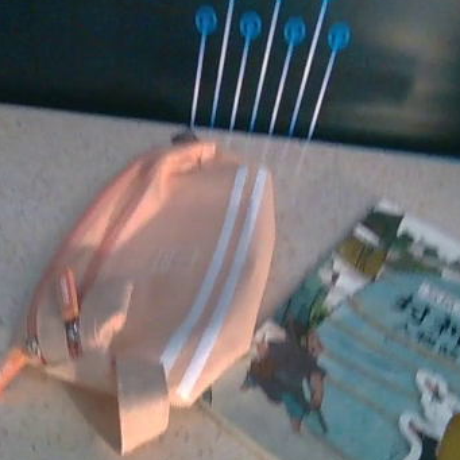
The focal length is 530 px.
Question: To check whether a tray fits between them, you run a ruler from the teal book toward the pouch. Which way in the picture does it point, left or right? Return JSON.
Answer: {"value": "left"}

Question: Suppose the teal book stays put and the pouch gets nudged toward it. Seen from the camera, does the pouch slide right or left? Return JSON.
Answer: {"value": "right"}

